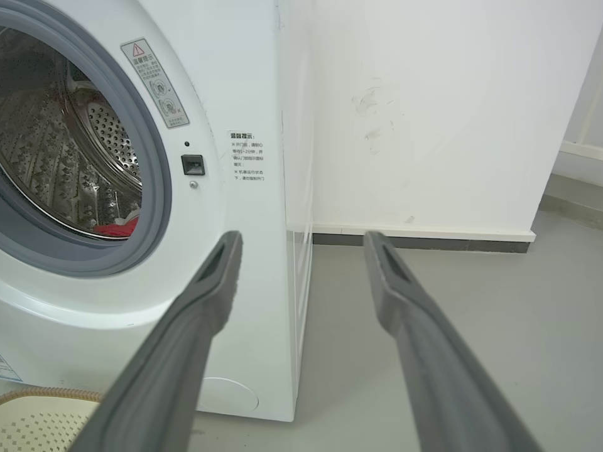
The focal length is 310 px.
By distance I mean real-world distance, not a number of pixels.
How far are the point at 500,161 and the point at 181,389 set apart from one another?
3.312 ft

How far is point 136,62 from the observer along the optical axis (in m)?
0.286

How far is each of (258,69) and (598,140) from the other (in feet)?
5.103

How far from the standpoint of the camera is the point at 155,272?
421 millimetres

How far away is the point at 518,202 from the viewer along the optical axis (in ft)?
2.995

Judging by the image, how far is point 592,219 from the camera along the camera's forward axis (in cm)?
114.3

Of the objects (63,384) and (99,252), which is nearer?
(99,252)

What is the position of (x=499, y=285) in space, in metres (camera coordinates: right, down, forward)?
(0.560, 0.169, 0.871)

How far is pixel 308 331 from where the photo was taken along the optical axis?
760 mm

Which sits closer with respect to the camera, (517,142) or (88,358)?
(88,358)

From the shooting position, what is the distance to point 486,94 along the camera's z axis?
0.783 metres

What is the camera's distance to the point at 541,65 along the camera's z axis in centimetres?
73.1

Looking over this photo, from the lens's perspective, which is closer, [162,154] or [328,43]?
[162,154]

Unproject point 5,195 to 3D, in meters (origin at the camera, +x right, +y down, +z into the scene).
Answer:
(-0.463, -0.048, 0.463)

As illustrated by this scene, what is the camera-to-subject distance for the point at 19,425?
0.460 metres

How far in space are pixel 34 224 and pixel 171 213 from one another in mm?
290

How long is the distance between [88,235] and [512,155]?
3.358 feet

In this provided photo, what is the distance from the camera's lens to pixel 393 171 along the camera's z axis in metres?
0.922

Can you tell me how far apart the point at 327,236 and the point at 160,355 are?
1.009 m

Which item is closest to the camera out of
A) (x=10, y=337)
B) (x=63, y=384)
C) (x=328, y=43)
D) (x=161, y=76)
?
(x=161, y=76)

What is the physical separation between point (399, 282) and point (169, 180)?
0.323m

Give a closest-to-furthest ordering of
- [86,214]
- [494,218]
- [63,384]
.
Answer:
[63,384] < [86,214] < [494,218]

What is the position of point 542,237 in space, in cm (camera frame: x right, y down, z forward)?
(85.2, 4.1, 108.1)
